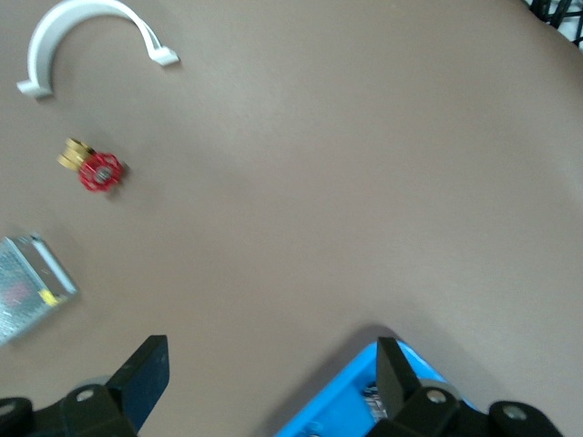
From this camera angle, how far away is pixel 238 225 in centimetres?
45.1

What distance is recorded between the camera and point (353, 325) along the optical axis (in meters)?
0.449

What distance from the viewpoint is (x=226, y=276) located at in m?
0.456

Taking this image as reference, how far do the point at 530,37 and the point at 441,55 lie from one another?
0.105m

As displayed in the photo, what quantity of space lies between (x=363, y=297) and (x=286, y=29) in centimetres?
34.7

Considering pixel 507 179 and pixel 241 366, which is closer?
pixel 507 179

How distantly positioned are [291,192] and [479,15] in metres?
0.309

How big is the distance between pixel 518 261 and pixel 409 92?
248 mm

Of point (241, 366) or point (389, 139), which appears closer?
point (389, 139)

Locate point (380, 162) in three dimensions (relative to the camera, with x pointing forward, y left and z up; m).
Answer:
(0.435, -0.106, 0.074)

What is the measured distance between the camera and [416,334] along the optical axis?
1.457 feet

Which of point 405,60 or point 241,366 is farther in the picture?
point 241,366

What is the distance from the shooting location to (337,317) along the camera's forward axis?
450 mm

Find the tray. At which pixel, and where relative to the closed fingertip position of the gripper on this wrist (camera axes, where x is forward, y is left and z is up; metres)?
[351,405], offset (0.288, -0.083, -0.174)

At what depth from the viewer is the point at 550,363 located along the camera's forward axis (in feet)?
1.427

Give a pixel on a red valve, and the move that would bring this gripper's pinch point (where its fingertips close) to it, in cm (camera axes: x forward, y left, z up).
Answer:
(98, 171), offset (25.4, 22.3, 12.3)

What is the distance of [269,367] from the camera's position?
0.459m

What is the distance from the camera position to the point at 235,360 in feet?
1.514

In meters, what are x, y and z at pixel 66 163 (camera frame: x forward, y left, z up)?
(0.436, 0.284, 0.074)
